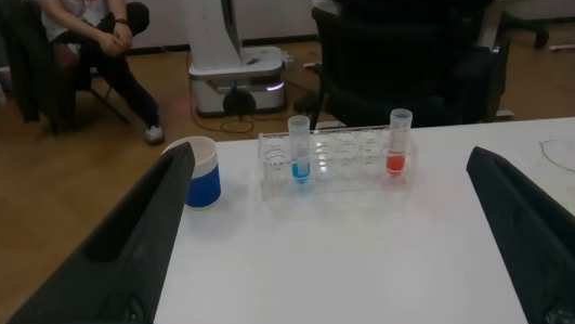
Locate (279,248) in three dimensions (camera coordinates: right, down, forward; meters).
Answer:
(-0.010, 0.116, 0.467)

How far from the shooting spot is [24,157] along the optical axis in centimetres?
202.0

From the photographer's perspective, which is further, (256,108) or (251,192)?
(256,108)

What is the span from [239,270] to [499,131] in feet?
1.794

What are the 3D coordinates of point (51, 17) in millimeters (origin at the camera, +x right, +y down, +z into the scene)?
(-1200, -733, 1825)

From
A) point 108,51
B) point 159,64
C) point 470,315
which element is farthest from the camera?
point 159,64

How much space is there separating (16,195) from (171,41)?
208.1 centimetres

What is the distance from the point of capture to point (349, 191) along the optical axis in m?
0.547

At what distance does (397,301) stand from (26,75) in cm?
233.8

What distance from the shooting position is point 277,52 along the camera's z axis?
229.5 cm

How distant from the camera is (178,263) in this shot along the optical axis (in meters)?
0.457

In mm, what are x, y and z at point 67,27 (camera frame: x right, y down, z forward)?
(-1114, -681, 1818)

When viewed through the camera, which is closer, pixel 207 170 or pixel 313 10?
pixel 207 170

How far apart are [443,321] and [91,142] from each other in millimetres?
2205

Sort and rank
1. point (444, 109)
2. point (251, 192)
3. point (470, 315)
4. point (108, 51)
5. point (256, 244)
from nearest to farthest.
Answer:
1. point (470, 315)
2. point (256, 244)
3. point (251, 192)
4. point (444, 109)
5. point (108, 51)

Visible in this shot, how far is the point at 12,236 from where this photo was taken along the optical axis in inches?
60.15

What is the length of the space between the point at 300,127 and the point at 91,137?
6.759 ft

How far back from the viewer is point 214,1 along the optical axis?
6.240 feet

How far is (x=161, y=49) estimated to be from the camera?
11.036ft

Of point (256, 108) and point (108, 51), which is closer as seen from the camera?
point (108, 51)

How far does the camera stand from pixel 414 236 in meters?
0.466

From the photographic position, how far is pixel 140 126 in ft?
7.307

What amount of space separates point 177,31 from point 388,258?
3366mm
